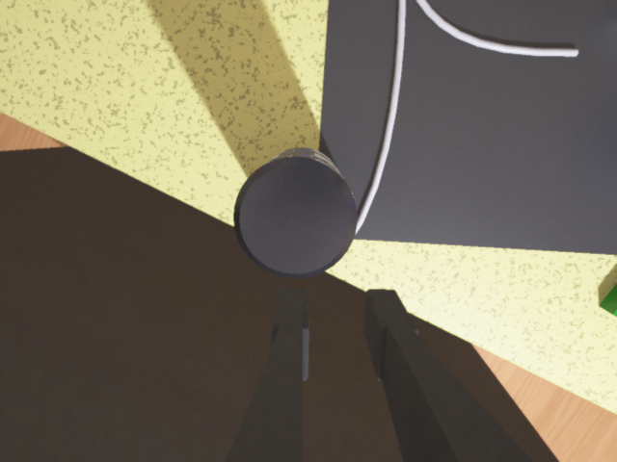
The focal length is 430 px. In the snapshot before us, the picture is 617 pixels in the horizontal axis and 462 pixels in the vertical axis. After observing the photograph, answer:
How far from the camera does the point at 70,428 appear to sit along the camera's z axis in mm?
311

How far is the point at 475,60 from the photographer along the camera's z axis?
1.052ft

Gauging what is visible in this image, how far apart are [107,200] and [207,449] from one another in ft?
1.72

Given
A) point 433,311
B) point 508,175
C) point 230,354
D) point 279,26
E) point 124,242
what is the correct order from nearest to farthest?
point 279,26 → point 508,175 → point 433,311 → point 230,354 → point 124,242

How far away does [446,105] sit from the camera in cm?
32.8

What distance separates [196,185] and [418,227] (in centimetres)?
18.2

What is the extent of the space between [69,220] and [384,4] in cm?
51.1

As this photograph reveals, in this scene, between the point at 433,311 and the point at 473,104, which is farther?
the point at 433,311

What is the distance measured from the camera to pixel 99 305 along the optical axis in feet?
1.51

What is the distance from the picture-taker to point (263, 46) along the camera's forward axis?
0.32 meters

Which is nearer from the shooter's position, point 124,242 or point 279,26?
point 279,26

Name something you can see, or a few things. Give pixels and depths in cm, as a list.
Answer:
- can (295, 215): 22.4 cm

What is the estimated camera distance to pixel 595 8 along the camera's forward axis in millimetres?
312

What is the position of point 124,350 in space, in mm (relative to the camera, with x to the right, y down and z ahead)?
(-176, 115, 415)

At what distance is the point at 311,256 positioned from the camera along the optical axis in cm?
22.9

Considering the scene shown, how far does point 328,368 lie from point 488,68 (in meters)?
0.41

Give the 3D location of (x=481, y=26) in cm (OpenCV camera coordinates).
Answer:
(12.6, -15.0, 31.5)

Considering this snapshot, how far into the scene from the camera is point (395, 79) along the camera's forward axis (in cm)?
32.0
